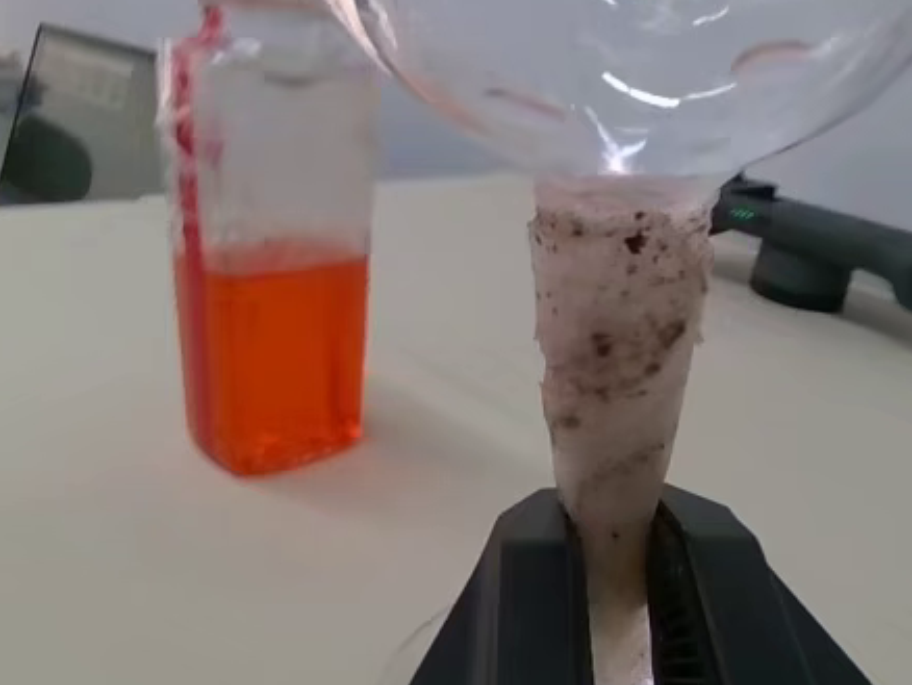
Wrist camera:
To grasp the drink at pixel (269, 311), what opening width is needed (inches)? That'd be about 2.4 inches.
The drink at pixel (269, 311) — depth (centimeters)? About 26.2 centimeters.
